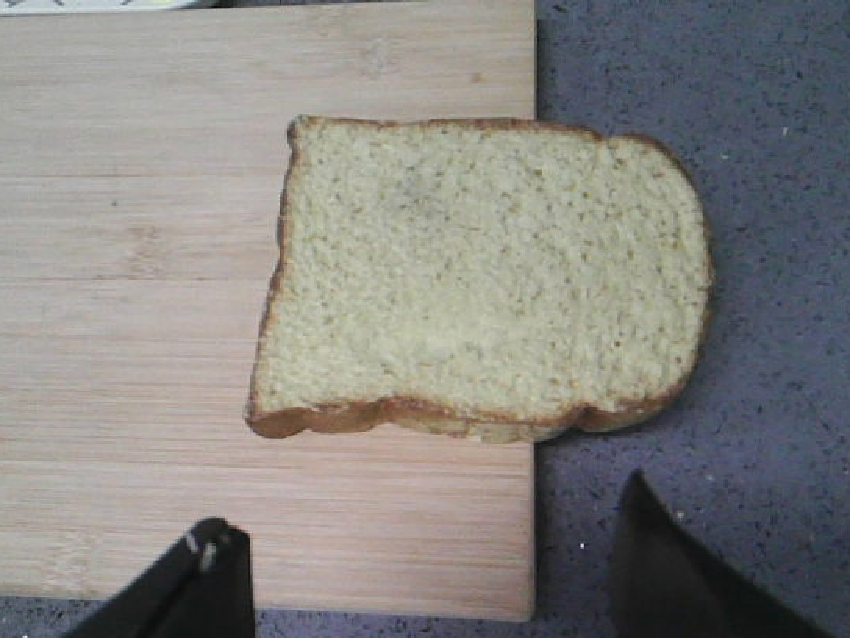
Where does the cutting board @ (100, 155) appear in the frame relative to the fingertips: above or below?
above
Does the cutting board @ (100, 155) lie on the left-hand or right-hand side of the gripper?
left
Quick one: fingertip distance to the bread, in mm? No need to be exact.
141
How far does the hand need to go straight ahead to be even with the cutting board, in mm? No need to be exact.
212
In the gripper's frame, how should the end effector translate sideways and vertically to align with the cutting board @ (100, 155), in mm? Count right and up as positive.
(-126, 38)
